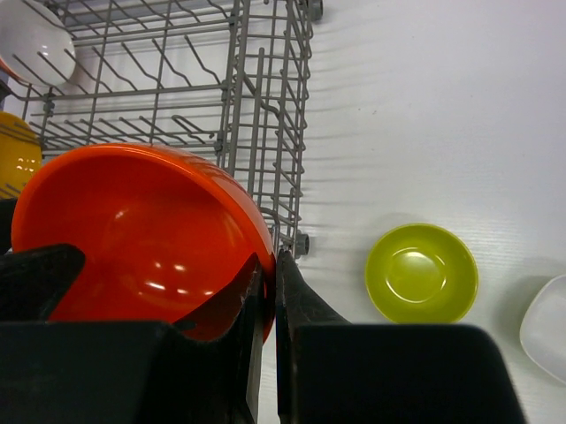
> In terms of distance from the camera, by what margin does the spot at pixel (531, 307) exceed the spot at pixel (231, 201) (centimetres)?
22.9 centimeters.
> In terms of distance from the camera, by what margin does the spot at pixel (208, 262) exceed the spot at pixel (54, 286) (centimetres)?
5.2 centimeters.
> In terms of distance from the camera, by what margin does the spot at pixel (15, 30) exceed the spot at pixel (507, 255) (centimetres)?
8.7 centimeters.
